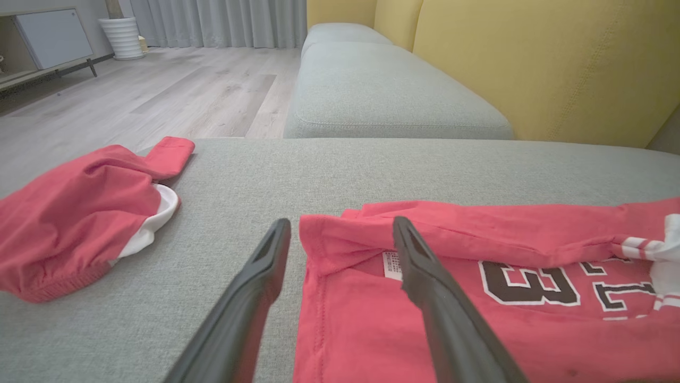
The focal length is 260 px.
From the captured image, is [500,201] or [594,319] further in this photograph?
[500,201]

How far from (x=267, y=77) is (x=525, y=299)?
234.4 centimetres

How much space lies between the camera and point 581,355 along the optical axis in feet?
0.466

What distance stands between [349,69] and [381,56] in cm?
31.4

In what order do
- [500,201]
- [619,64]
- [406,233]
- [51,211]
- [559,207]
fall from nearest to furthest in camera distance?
[406,233] < [51,211] < [559,207] < [500,201] < [619,64]

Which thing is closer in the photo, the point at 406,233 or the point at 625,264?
the point at 406,233

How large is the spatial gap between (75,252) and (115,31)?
3441mm

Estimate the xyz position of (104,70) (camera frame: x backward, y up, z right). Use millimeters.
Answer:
(-2207, 1185, -2100)

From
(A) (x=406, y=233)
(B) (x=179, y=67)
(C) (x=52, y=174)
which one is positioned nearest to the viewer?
(A) (x=406, y=233)

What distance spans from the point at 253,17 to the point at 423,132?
11.392ft

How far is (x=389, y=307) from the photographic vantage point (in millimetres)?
176

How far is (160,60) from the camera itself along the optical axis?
100.57 inches

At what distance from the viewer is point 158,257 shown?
0.219 meters

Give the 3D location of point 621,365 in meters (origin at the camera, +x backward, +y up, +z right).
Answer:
(-0.137, -0.094, 0.162)

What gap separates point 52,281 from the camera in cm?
17.9

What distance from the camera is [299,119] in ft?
1.943

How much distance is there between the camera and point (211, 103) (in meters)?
1.598

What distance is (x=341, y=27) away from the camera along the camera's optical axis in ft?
6.515

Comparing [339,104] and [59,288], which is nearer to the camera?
[59,288]

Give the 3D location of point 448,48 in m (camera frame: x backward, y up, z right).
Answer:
(-1.015, 0.615, 0.433)

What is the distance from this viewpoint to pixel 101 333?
0.171 metres

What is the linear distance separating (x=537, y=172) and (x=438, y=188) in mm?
155

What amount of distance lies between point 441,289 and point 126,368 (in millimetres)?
201
